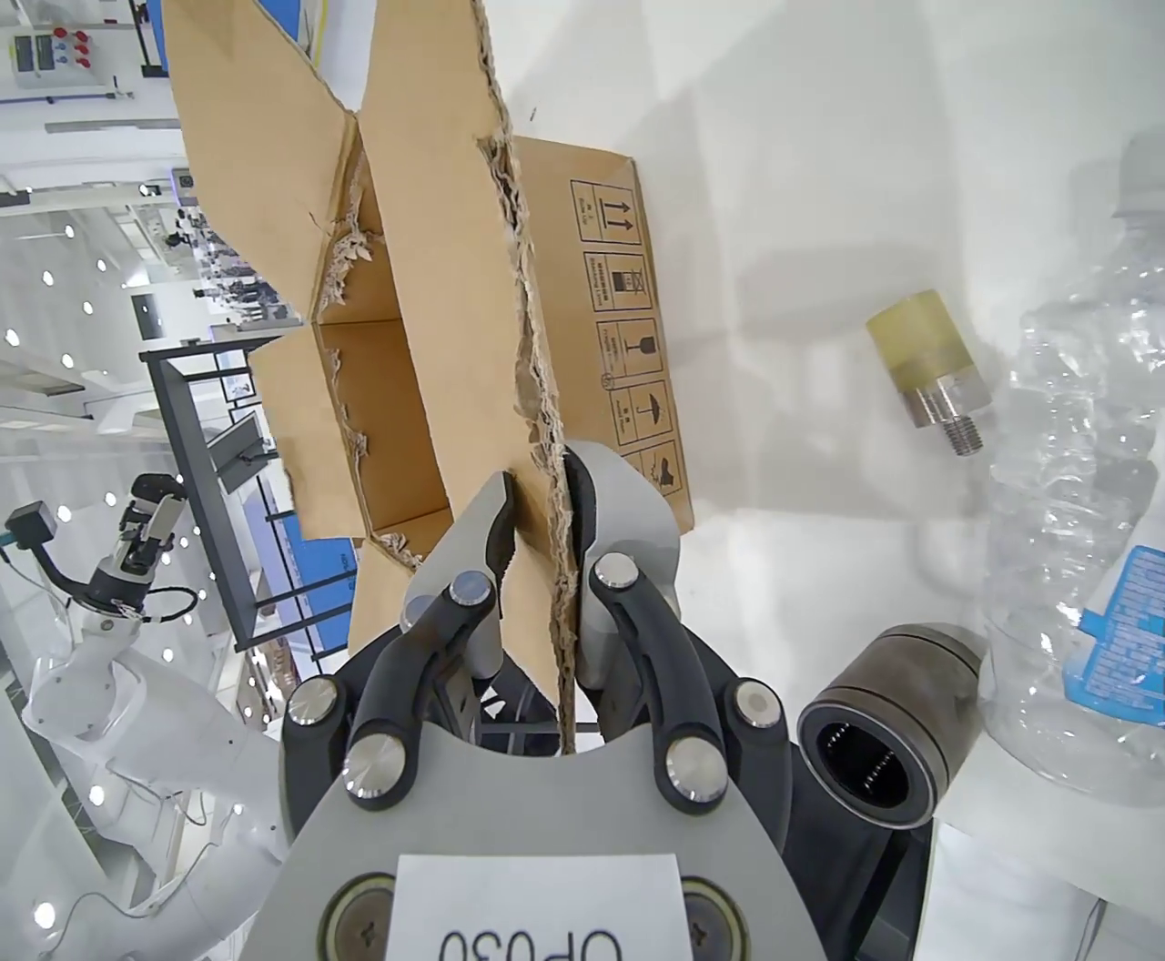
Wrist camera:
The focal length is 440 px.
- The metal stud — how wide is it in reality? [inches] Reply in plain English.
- 1.1 in wide.
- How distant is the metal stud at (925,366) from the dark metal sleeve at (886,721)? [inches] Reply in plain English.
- It comes to 5.1 in.
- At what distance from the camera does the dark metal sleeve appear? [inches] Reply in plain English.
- I'd estimate 5.7 in.
